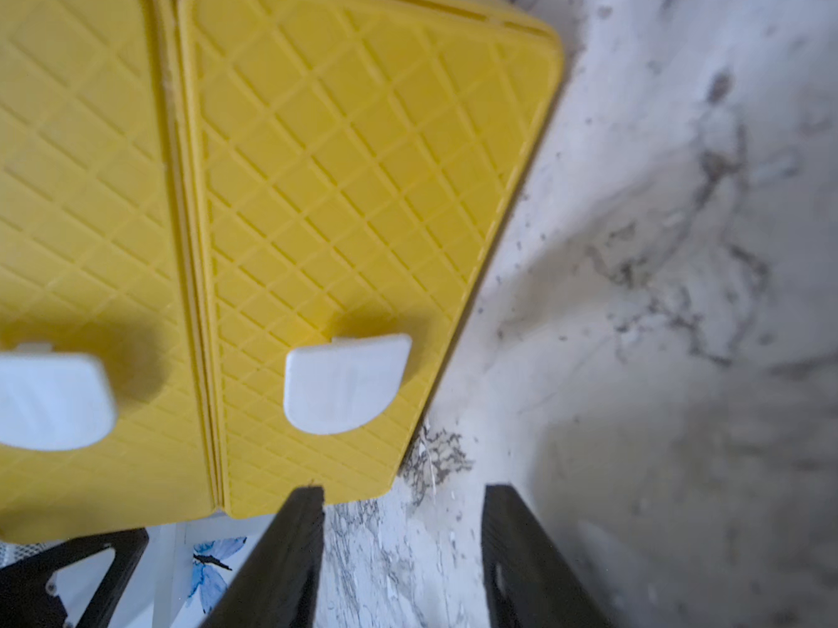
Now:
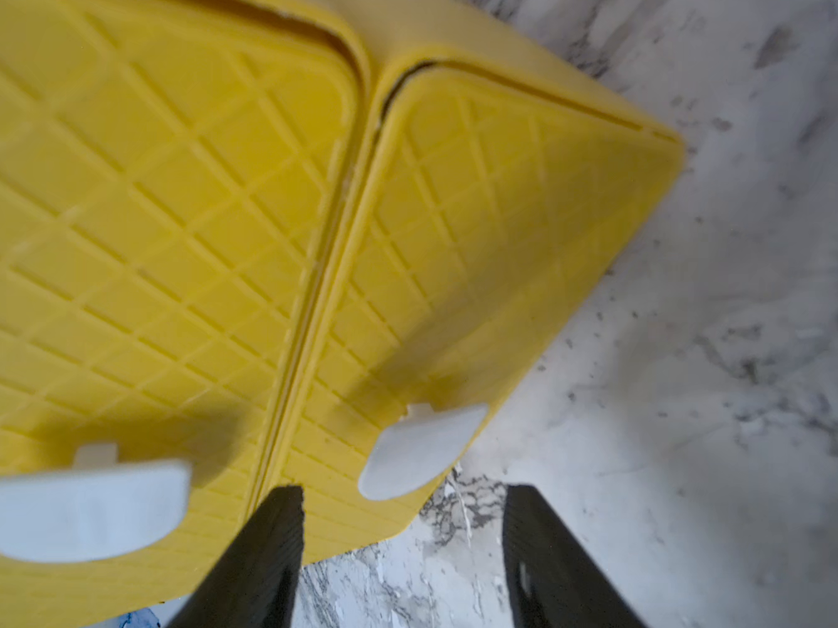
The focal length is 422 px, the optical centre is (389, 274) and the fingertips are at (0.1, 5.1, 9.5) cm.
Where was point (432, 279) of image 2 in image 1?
[298, 191]
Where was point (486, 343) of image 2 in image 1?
[390, 269]
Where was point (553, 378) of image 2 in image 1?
[488, 318]
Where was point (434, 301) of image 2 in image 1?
[310, 216]
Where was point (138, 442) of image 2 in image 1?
[67, 343]
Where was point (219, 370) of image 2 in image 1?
[116, 277]
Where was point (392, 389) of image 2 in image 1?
[302, 315]
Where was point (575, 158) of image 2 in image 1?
[405, 51]
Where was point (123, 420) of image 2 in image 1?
[47, 320]
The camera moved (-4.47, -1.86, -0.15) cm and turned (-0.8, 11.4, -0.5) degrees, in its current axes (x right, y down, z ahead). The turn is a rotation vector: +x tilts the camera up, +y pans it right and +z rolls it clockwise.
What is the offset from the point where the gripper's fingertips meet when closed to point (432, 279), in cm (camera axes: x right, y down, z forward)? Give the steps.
In image 1: (298, 191)
Lens distortion: small
Corrected for the turn = (298, 191) rotated by (0.8, -11.4, 0.5) degrees = (205, 178)
Parallax in x = 205 - 432 = -227 px
Pixels from centre = 205 - 389 = -184 px
Depth = (focal length × move right - pixels from centre × move ahead) / parallax = (422 × (-4.47) - (-184) × (-0.15)) / (-227) = (-1886.34 - 27.6) / (-227) = -1913.94 / (-227) = 8.4 cm
Right of the camera = (x - centre x) × depth / focal length = (432 - 389) × 8.4 / 422 = 0.9 cm
Down from the camera = (y - centre y) × depth / focal length = (279 - 274) × 8.4 / 422 = 0.1 cm
Offset = (right, down, depth) - fingertips = (0.9, 0.1, 8.4) - (0.1, 5.1, 9.5) = (0.8, -5.0, -1.1) cm
Between the fingers? no
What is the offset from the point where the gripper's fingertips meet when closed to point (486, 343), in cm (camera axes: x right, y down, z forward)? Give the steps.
In image 1: (390, 269)
Lens distortion: small
Corrected for the turn = (390, 269) rotated by (0.8, -11.4, 0.5) degrees = (305, 263)
Parallax in x = 305 - 486 = -181 px
Pixels from centre = 305 - 389 = -84 px
Depth = (focal length × move right - pixels from centre × move ahead) / parallax = (422 × (-4.47) - (-84) × (-0.15)) / (-181) = (-1886.34 - 12.6) / (-181) = -1898.94 / (-181) = 10.5 cm
Right of the camera = (x - centre x) × depth / focal length = (486 - 389) × 10.5 / 422 = 2.4 cm
Down from the camera = (y - centre y) × depth / focal length = (343 - 274) × 10.5 / 422 = 1.7 cm
Offset = (right, down, depth) - fingertips = (2.4, 1.7, 10.5) - (0.1, 5.1, 9.5) = (2.3, -3.4, 1.0) cm
Between the fingers? no
